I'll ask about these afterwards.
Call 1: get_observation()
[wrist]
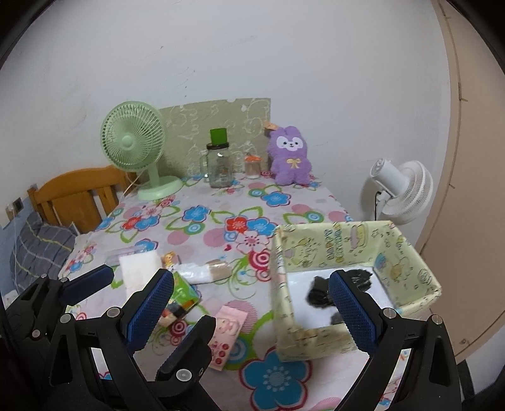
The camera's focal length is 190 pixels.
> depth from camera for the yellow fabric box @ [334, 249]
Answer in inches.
10.6
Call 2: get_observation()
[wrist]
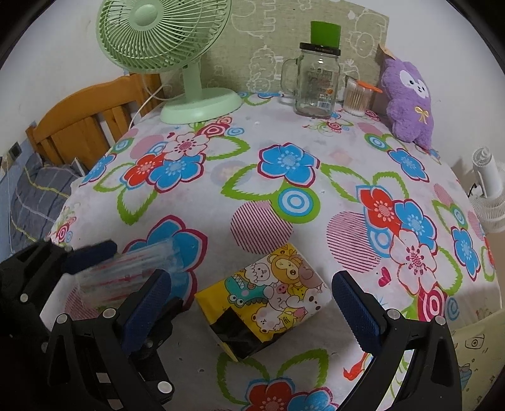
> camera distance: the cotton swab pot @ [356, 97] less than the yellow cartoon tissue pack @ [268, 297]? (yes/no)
No.
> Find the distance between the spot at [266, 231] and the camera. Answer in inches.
6.5
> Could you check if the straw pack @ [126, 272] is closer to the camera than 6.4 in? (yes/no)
Yes.
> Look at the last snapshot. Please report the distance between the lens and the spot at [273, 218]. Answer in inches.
6.8
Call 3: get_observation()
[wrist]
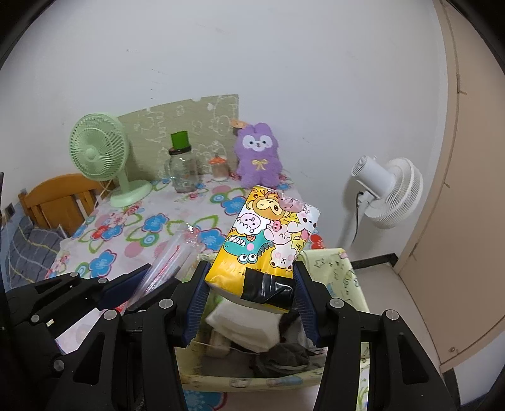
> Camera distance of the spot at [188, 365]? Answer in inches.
5.6
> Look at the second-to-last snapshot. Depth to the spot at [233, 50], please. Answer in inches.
12.7
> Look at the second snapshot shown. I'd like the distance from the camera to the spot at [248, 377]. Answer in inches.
3.7
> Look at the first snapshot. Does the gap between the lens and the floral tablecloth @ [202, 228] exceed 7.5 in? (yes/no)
Yes.
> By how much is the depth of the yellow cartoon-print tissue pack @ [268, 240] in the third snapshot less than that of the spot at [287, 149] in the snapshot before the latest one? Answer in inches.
5.0
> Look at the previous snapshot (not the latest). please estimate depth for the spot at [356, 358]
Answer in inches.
3.8
